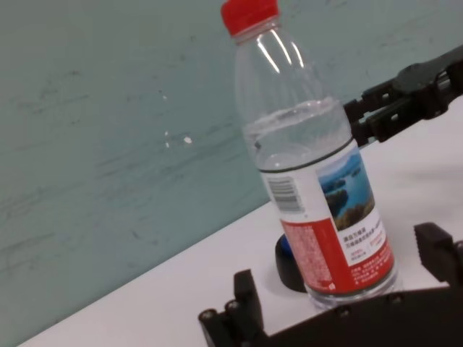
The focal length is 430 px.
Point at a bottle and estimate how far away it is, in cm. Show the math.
Position in the image: (302, 147)
Opposite edges: (256, 165), (350, 130)
Apparent size = √((350 - 256)² + (165 - 130)²) = 100 px
Actual size ≈ 6.1 cm
Depth = focal length · actual size / apparent size = 430 · 6.1 / 100 = 26.2 cm
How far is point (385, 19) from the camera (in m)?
0.655
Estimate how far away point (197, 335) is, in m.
0.369
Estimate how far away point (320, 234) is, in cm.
26.8
